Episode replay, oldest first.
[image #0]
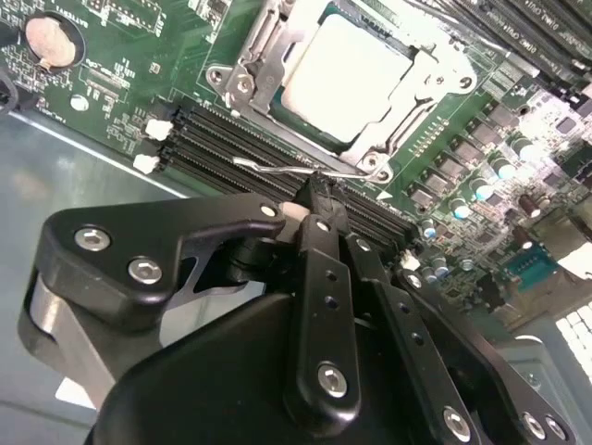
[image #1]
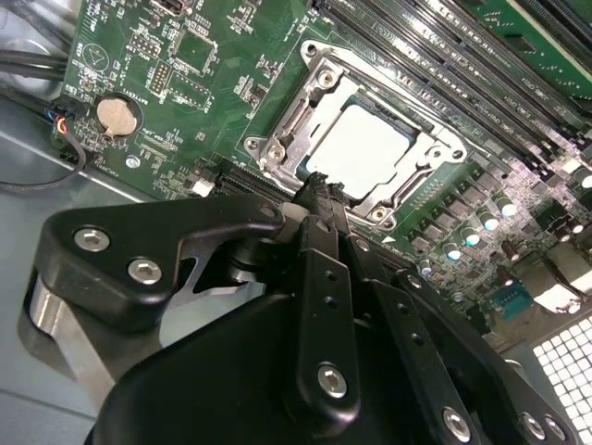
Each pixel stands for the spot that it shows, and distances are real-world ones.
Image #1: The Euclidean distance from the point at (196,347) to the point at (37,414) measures 95 millimeters.
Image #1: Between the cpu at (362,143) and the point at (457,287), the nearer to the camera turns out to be the cpu at (362,143).
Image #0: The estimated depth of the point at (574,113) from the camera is 164 millimeters.
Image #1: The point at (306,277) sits 87 millimeters from the camera.
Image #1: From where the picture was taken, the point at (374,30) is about 160 millimeters away.
